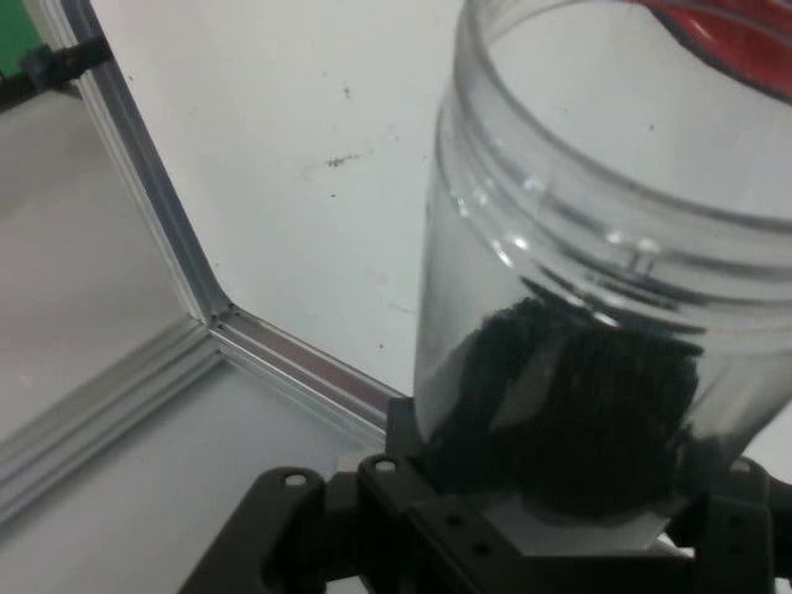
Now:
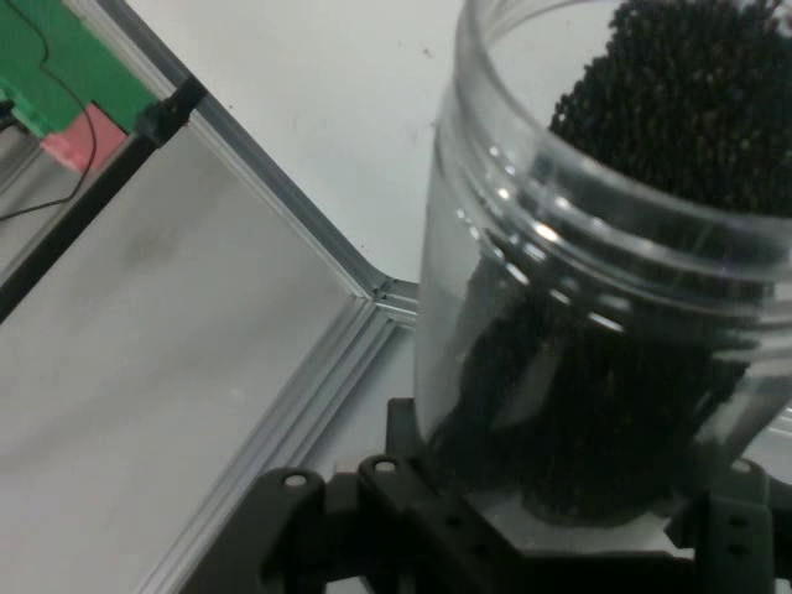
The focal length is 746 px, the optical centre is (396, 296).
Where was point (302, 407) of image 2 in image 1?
[93, 411]
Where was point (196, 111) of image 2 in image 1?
[89, 73]
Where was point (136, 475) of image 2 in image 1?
out of view
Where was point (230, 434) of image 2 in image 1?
[1, 419]
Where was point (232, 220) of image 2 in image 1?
[85, 201]
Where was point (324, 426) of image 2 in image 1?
[110, 438]
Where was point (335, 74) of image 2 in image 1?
[250, 82]
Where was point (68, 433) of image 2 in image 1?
out of view
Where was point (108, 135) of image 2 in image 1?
out of view
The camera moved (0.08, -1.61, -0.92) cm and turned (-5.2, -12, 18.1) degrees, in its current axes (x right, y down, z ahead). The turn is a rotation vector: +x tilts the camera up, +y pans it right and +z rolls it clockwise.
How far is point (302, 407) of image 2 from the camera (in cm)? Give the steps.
Match in image 1: (93, 411)
Lens distortion: small
With the camera's turn undone = (93, 411) rotated by (5.2, 12, -18.1) degrees = (300, 398)
Shift in y = 398 - 407 = -9 px, too small to triangulate
Estimated depth ≈ 103.5 cm
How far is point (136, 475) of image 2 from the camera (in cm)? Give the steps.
Match in image 1: out of view, so can't triangulate
Estimated depth ≈ 128.4 cm
